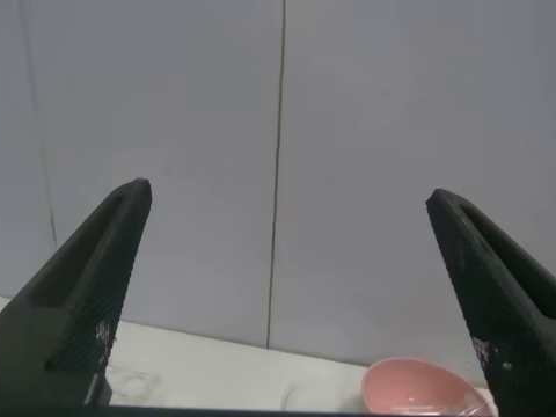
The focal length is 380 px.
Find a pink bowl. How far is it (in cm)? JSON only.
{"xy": [418, 392], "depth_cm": 51.0}
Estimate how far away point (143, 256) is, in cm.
63.9
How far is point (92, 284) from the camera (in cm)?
8.0
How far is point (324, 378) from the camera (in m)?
0.58
